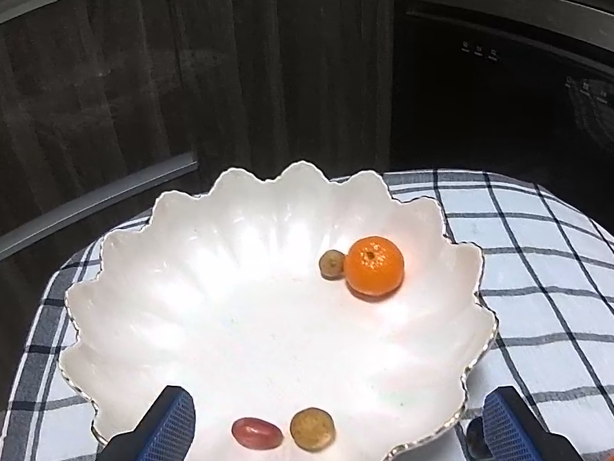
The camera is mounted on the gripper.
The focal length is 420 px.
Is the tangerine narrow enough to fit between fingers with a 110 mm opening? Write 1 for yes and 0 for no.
1
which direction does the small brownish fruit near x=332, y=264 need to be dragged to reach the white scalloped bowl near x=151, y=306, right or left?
Left.
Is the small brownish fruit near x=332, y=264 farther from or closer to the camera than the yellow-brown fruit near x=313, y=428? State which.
Farther.
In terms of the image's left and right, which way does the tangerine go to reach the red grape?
Left.
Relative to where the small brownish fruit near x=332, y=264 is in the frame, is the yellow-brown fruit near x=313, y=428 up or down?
Down.
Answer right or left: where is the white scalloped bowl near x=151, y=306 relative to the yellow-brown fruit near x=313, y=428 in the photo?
Left.
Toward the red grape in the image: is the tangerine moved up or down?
Down.
